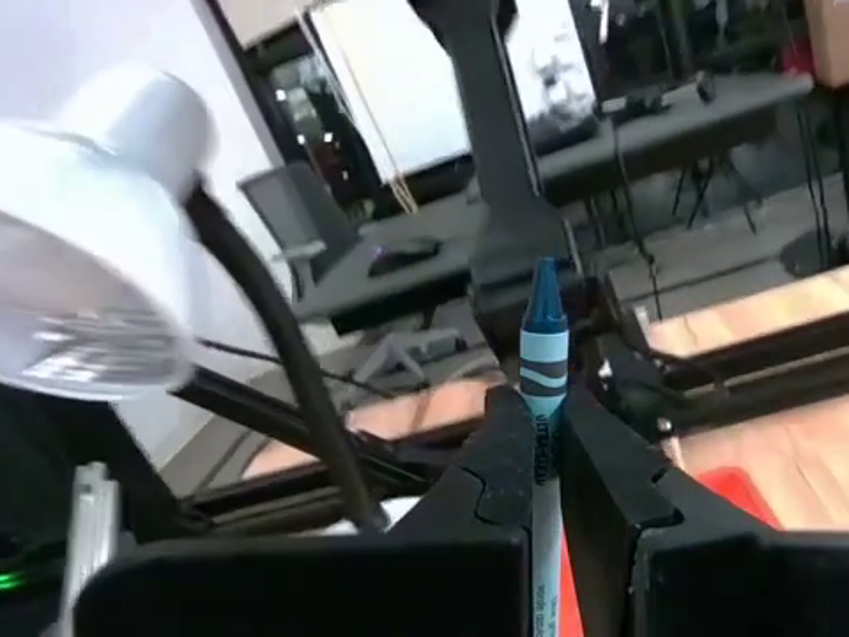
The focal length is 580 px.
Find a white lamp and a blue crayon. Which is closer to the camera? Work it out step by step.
White lamp: pixel (59, 285), depth: about 24.0 cm
Blue crayon: pixel (543, 390), depth: about 9.7 cm
Depths: 9.7 < 24.0
Answer: blue crayon
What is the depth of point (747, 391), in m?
0.40
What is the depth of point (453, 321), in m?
2.93
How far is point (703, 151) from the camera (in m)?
0.73
